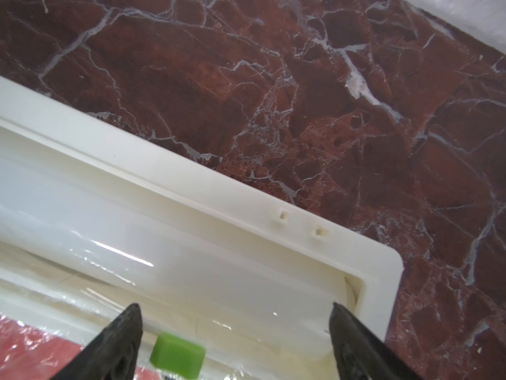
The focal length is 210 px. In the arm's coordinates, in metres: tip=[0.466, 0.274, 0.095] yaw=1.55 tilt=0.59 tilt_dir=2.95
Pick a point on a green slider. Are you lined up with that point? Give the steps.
Green slider: at (176, 355)
Spot straight below the gripper: (225, 268)
Gap right in the picture ≈ -0.026 m
Gap up in the picture ≈ -0.018 m
Picture right, in the arm's axes = (cos(yaw), sin(yaw)) = (cos(1.55), sin(1.55)) = (0.021, 1.000)
Picture up, in the arm's axes = (-sin(yaw), cos(yaw)) = (-1.000, 0.021)
Move = gap right × picture right + gap up × picture up = -0.026 × (0.021, 1.000) + (-0.018) × (-1.000, 0.021) = (0.017, -0.026) m
Target = tip + move = (0.466, 0.274) + (0.017, -0.026) = (0.483, 0.248) m
Length of the move = √(0.017² + (-0.026)²) = 0.031 m
Lined up (within 0.02 m)? 0.031 ≥ 0.02, so no
